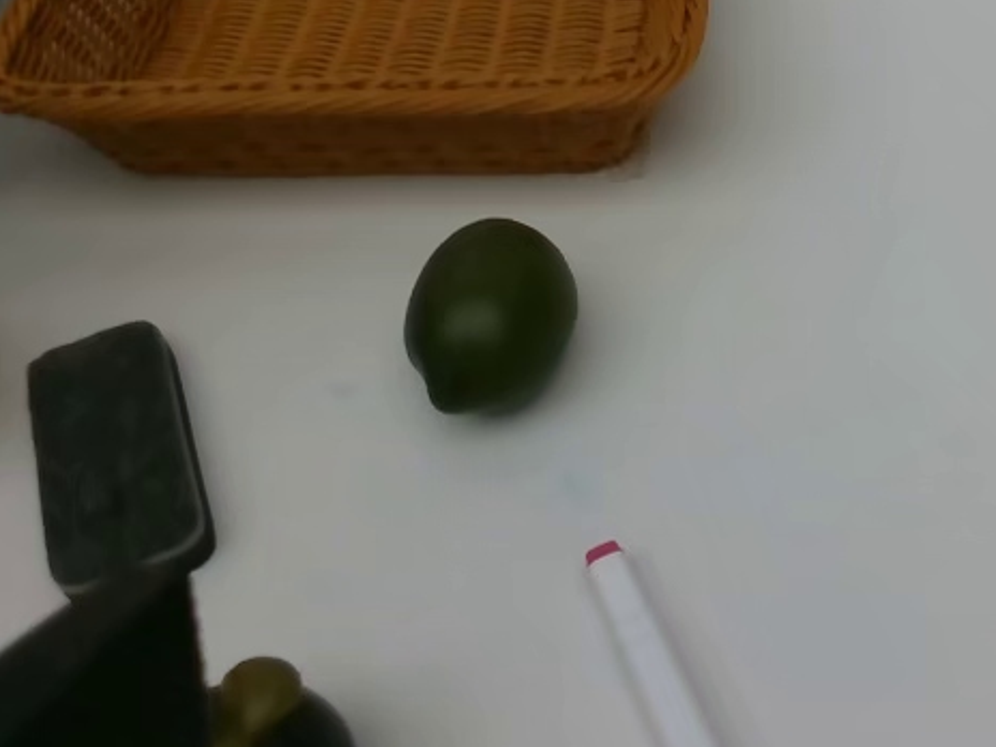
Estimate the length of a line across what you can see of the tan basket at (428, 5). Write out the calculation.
Real size: about 29.6 cm
Edge pixels: (8, 10), (706, 0)
Size in pixels = sqrt((706 - 8)^2 + (10 - 0)^2) = 698 px
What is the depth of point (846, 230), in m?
0.523
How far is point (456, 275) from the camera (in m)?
0.447
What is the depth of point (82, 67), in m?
0.580
